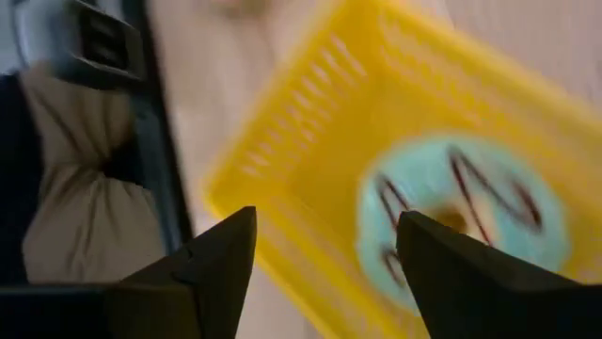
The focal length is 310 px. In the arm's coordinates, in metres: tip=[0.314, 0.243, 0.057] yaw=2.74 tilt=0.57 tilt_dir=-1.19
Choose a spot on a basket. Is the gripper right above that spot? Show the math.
Basket: pixel (310, 141)
Going straight down, the gripper lands at: (368, 205)
Offset right in the image ≈ -0.029 m
Offset up in the image ≈ 0.034 m
Image right, in the arm's axes = (cos(yaw), sin(yaw)) = (cos(2.74), sin(2.74)) = (-0.920, 0.391)
Image up, in the arm's axes = (-sin(yaw), cos(yaw)) = (-0.391, -0.920)
Move = offset right · image right + offset up · image up = -0.029 · (-0.920, 0.391) + 0.034 · (-0.391, -0.920) = (0.013, -0.043) m
Target = tip + move = (0.314, 0.243) + (0.013, -0.043) = (0.327, 0.200) m
Length of the move = √(0.013² + (-0.043)²) = 0.045 m
Lined up (within 0.02 m)? 0.045 ≥ 0.02, so no
